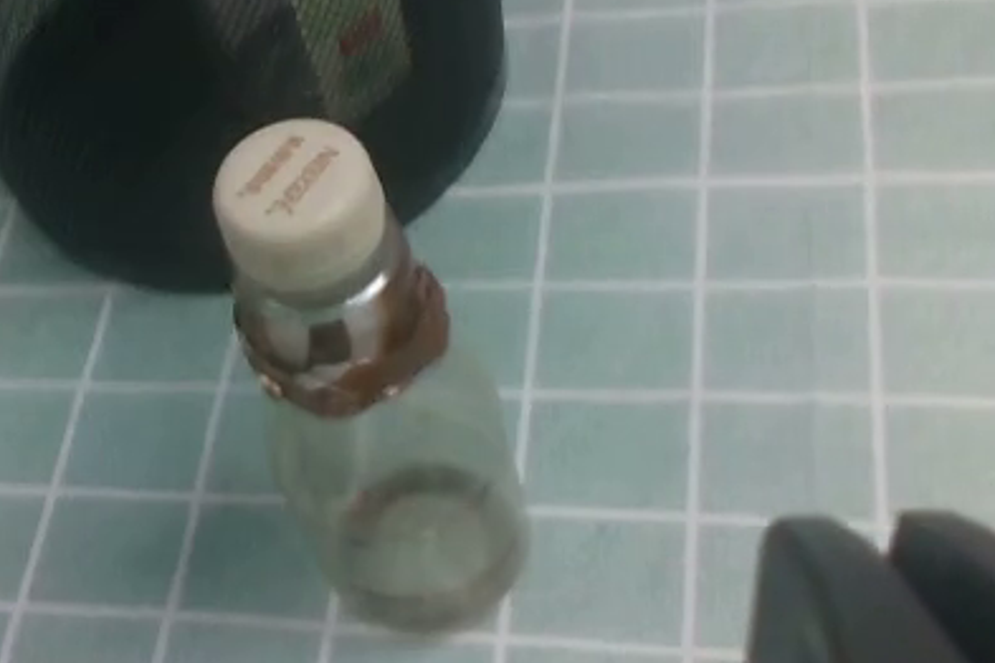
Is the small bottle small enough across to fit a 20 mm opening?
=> No
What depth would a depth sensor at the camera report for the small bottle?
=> 335 mm
